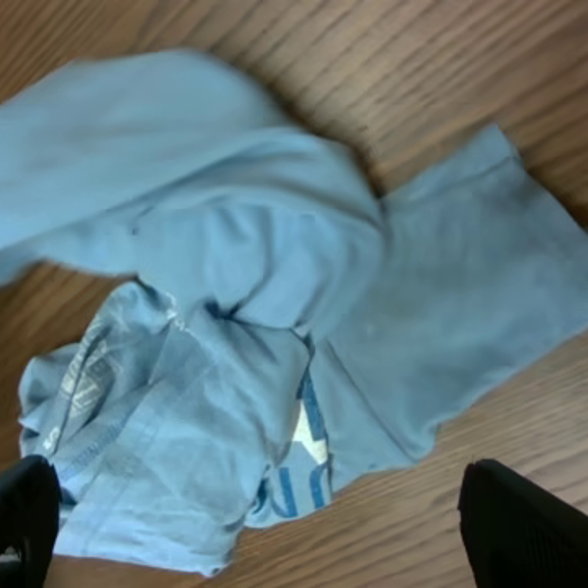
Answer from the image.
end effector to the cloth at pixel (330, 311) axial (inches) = 6.0
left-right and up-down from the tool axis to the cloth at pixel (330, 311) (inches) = 1.3 to the right, 1.6 down
